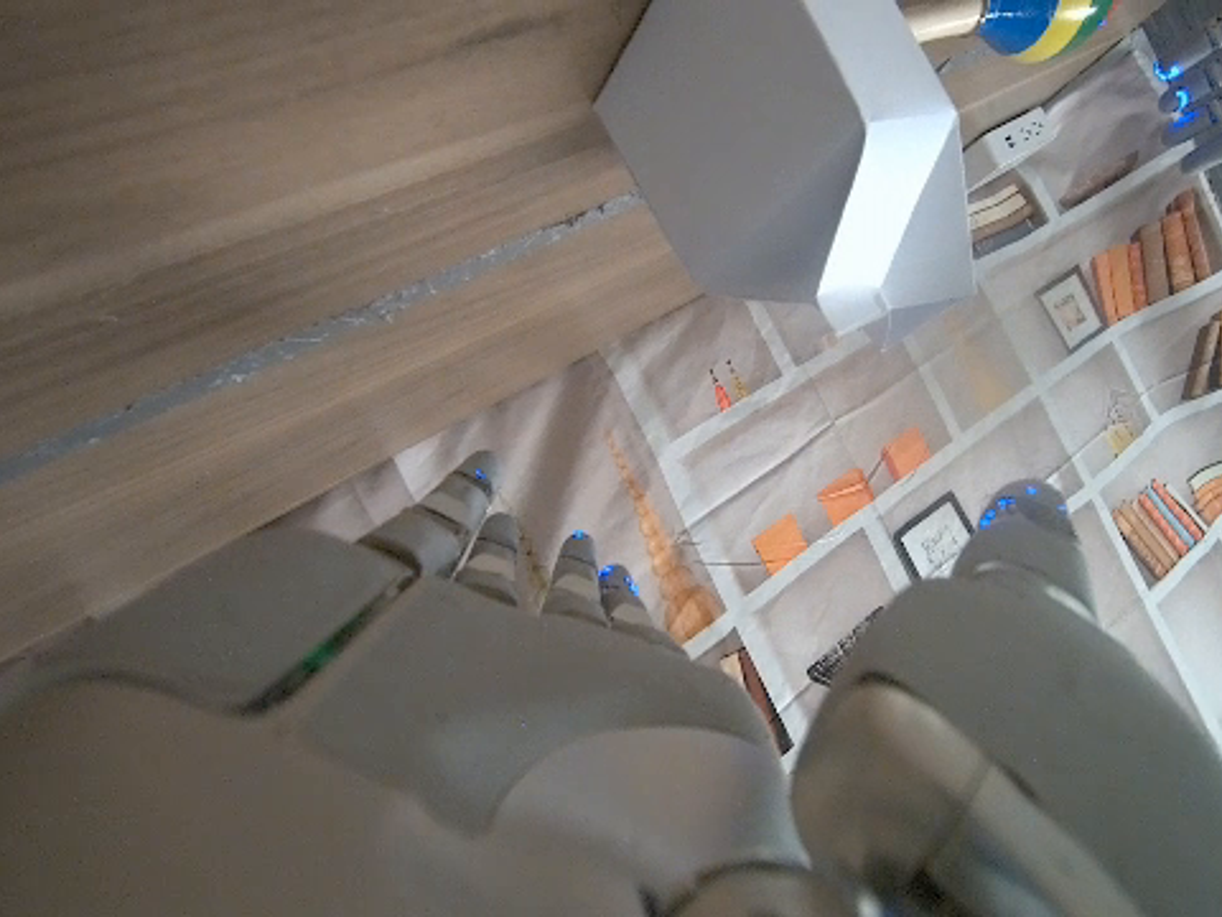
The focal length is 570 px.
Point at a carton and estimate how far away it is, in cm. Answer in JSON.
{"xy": [790, 149], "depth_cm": 16.8}
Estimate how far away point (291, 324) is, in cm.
22.5
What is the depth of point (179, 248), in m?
0.162
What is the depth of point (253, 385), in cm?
24.9
